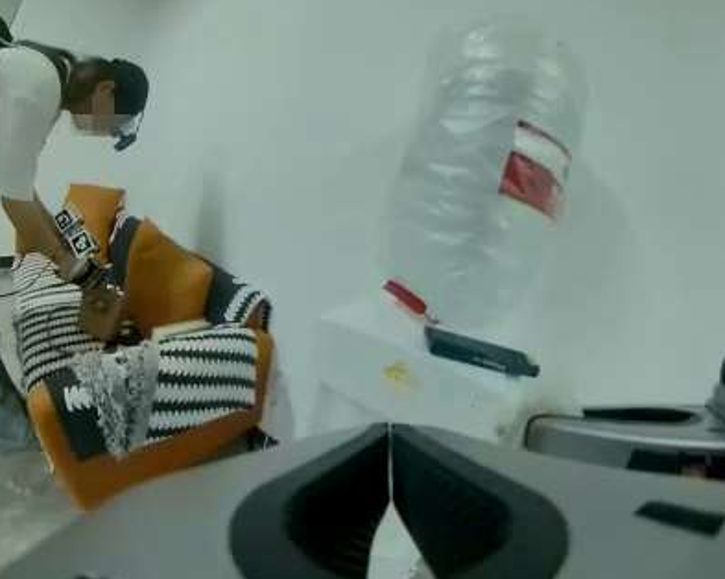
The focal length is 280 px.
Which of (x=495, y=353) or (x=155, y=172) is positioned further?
(x=155, y=172)

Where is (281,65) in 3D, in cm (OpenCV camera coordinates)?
(-29.9, -77.4, 80.5)

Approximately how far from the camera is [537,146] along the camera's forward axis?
0.920 ft

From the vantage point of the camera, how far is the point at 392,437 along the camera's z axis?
99 millimetres

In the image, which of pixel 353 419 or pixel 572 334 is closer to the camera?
pixel 353 419

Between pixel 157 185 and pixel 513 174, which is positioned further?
pixel 157 185

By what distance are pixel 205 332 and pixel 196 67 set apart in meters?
1.29

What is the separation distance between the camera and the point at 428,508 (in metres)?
0.07

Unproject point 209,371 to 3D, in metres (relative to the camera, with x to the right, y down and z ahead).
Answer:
(-0.394, 0.208, 0.662)

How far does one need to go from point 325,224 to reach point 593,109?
723mm

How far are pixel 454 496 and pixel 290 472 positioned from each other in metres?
0.04

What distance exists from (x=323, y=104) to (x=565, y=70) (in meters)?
0.67

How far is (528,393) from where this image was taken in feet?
0.44

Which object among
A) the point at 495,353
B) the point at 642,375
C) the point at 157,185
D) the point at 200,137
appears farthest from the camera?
the point at 157,185

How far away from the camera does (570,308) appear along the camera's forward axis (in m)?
0.49

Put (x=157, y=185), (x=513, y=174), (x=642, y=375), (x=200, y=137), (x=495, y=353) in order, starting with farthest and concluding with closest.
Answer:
(x=157, y=185), (x=200, y=137), (x=642, y=375), (x=495, y=353), (x=513, y=174)

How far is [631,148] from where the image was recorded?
39.2 centimetres

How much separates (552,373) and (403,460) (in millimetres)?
599

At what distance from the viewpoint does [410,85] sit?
2.019 ft

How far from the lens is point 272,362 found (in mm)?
931

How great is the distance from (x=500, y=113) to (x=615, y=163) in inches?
15.19

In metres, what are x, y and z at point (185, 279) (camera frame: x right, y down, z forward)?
(-0.576, -0.032, 0.840)

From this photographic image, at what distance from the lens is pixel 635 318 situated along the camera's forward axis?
1.396ft
